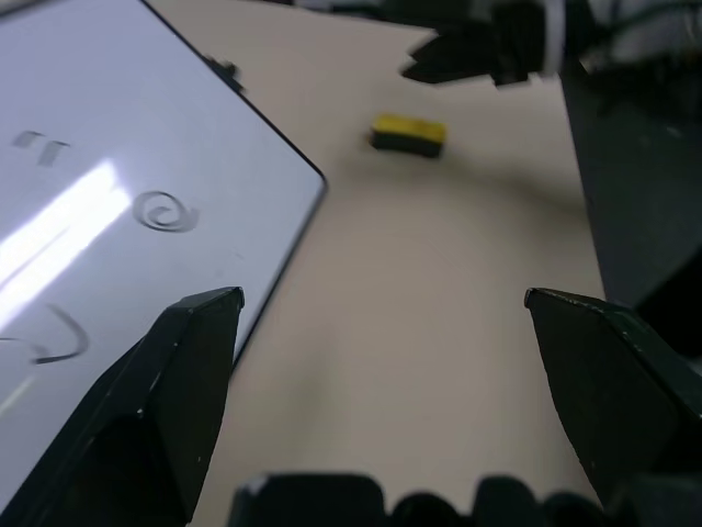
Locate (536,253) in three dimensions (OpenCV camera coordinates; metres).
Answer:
(0.141, -0.010, 0.327)

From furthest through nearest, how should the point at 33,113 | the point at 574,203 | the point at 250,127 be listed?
the point at 574,203 → the point at 250,127 → the point at 33,113

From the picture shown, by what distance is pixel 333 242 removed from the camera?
1.005 feet

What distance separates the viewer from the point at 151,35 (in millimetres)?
265

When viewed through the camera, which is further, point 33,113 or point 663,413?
point 33,113

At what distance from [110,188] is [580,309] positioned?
0.698 feet

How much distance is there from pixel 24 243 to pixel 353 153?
265 millimetres

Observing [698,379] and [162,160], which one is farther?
[162,160]

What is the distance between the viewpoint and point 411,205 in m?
0.35

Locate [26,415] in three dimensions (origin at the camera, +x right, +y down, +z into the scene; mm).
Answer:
(-119, 55, 158)

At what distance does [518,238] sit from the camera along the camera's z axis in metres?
0.34

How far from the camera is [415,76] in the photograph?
353 millimetres

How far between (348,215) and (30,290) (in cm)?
20.6

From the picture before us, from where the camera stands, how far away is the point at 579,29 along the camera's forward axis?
0.31 meters

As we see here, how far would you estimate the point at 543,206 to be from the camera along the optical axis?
1.200ft

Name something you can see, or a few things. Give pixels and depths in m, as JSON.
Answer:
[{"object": "board", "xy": [111, 220], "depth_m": 0.206}]

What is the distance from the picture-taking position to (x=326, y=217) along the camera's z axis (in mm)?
321

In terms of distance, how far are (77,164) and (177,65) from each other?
0.337ft
